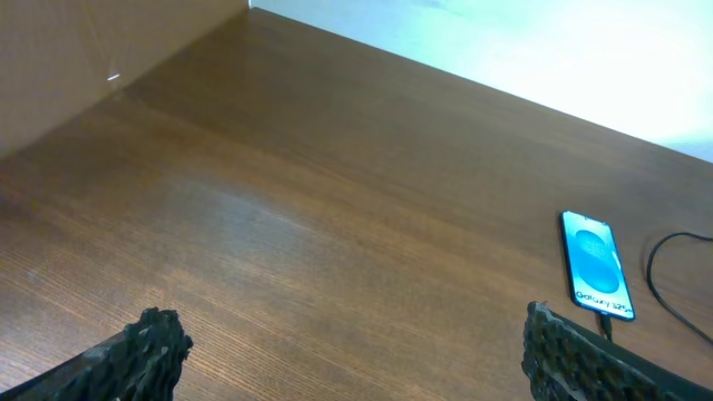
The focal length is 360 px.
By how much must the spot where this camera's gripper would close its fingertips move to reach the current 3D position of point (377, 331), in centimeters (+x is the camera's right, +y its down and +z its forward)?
(2.2, 10.2, 28.1)

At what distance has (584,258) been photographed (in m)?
0.48

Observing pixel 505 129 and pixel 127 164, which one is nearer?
pixel 127 164

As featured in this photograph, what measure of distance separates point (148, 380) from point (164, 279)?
1.090 ft

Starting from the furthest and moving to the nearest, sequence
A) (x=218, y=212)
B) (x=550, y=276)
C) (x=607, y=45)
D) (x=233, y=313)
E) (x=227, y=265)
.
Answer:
(x=607, y=45)
(x=550, y=276)
(x=218, y=212)
(x=227, y=265)
(x=233, y=313)

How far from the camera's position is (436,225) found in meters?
0.48

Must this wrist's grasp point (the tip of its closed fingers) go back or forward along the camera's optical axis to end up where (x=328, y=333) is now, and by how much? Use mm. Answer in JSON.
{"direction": "forward", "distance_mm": 271}

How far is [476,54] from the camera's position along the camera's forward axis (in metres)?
0.73

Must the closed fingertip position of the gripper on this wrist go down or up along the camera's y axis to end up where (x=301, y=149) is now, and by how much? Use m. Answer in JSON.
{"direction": "up", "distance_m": 0.109}

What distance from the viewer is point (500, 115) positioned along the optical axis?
694 mm

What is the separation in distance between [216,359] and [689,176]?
2.801ft

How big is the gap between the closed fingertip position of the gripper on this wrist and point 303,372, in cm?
27.8

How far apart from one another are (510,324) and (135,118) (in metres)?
0.56

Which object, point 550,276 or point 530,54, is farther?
point 530,54

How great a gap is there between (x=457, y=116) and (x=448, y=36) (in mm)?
188

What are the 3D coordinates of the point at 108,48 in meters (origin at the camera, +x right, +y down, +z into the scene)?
(-0.355, -0.218, 0.511)

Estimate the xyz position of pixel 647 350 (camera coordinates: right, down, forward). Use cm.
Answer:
(34.1, 17.4, 41.9)

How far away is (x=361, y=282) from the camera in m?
0.41

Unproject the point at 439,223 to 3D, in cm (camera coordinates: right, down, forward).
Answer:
(11.1, 3.0, 48.9)

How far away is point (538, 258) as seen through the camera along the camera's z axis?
480 millimetres

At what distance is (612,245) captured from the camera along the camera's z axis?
510 mm

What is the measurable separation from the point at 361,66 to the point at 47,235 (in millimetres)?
567

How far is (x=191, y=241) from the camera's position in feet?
1.33

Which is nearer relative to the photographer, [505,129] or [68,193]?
[68,193]

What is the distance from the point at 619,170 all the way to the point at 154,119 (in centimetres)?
78.0

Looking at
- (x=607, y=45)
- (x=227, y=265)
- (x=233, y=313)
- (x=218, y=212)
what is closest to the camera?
(x=233, y=313)

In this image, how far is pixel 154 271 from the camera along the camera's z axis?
1.229ft
